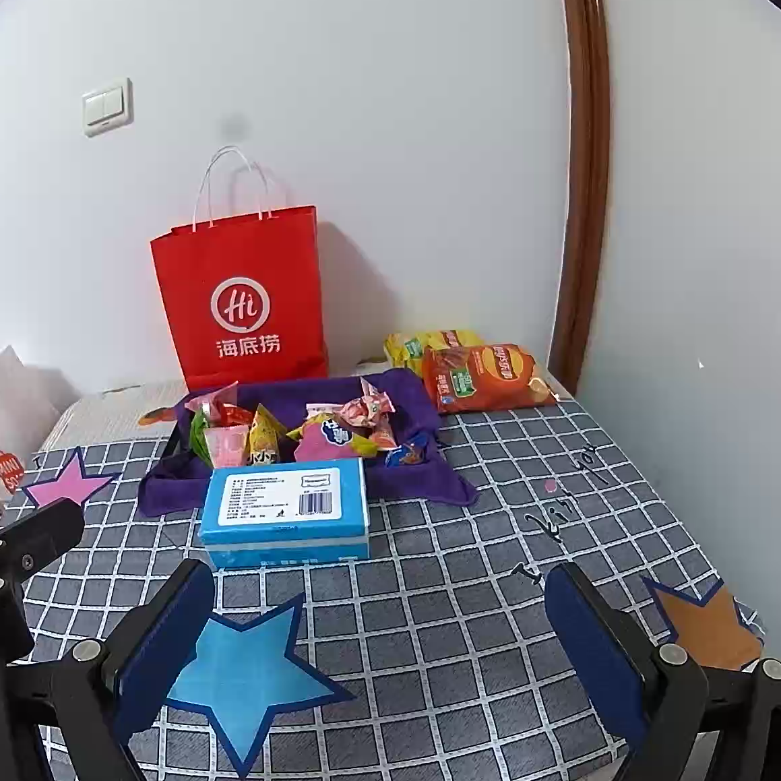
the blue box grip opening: 9.9 centimetres.
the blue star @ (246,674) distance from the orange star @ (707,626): 43.1 centimetres.
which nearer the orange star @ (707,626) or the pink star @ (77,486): The orange star.
